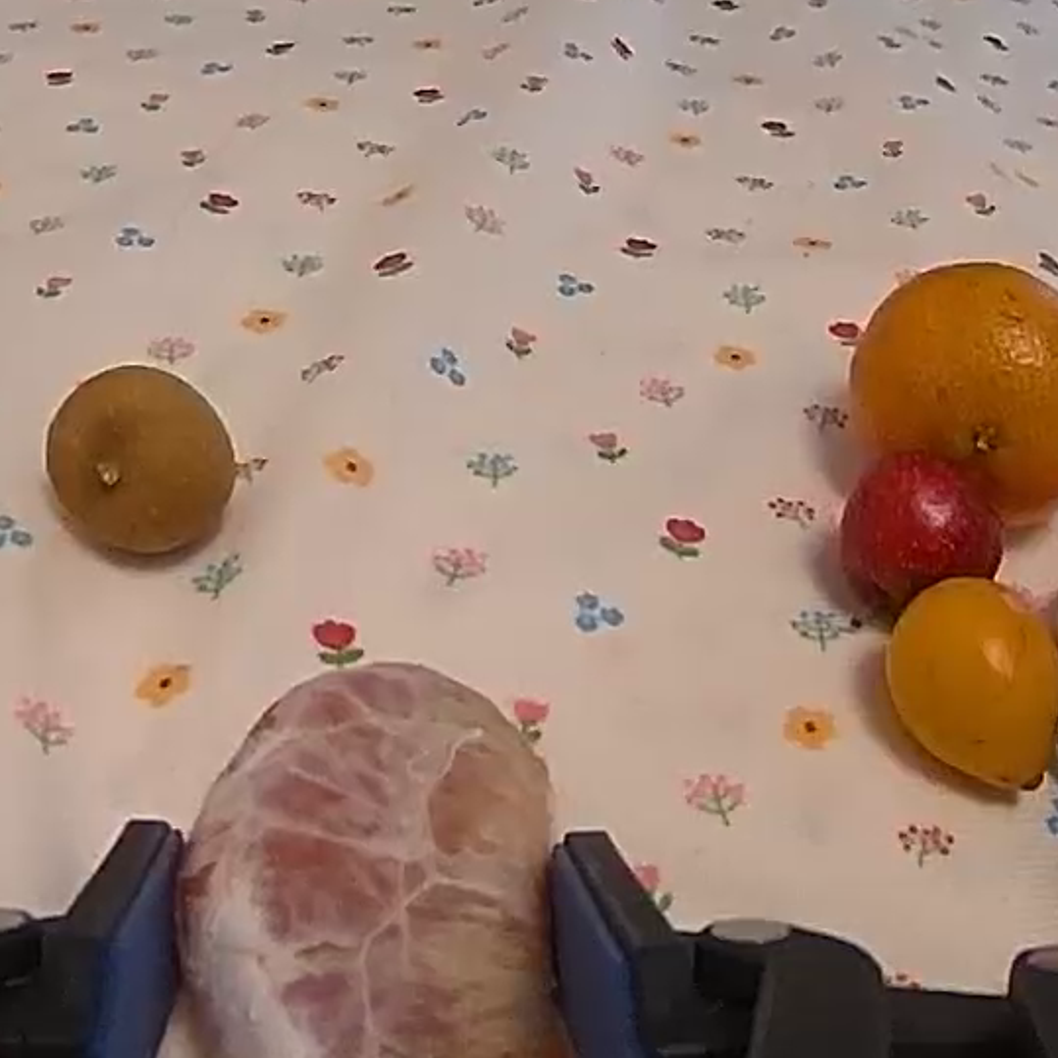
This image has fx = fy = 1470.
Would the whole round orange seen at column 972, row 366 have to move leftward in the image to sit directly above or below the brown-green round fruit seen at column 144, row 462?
yes
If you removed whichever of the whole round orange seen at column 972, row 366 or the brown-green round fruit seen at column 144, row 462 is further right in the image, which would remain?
the brown-green round fruit
